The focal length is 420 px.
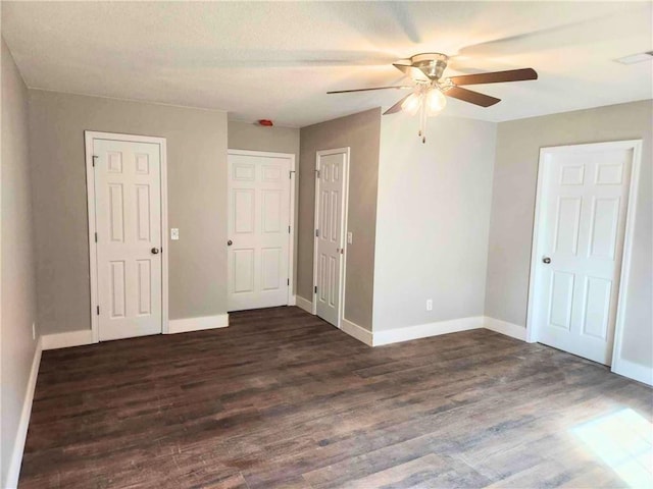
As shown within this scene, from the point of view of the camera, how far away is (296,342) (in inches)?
177

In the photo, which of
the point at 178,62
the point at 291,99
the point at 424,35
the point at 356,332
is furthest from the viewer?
the point at 356,332

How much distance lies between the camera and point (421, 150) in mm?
4496

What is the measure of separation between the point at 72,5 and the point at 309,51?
1262 mm

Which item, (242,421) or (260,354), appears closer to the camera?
(242,421)

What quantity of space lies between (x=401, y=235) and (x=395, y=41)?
239cm

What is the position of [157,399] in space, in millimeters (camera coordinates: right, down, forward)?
(-1286, 1185, 3178)

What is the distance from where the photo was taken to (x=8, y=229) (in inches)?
95.3

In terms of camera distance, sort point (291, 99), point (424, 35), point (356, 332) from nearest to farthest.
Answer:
point (424, 35)
point (291, 99)
point (356, 332)

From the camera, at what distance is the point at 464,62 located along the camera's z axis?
2.77 m

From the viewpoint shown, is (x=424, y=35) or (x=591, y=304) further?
(x=591, y=304)

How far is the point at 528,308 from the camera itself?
4.69 metres

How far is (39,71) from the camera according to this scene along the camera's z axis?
325 cm

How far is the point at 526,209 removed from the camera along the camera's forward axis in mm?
4691

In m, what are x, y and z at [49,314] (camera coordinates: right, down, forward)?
(-2.70, 0.68, 4.07)

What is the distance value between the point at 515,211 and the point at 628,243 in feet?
4.04

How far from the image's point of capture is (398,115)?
4.25 meters

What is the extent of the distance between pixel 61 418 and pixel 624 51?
4.33 m

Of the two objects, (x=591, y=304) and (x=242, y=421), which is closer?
(x=242, y=421)

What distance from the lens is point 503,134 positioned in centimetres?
490

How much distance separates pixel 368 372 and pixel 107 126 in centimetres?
347

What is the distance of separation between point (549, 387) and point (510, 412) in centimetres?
67

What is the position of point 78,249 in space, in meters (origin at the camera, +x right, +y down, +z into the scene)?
(-2.46, 0.05, 4.14)
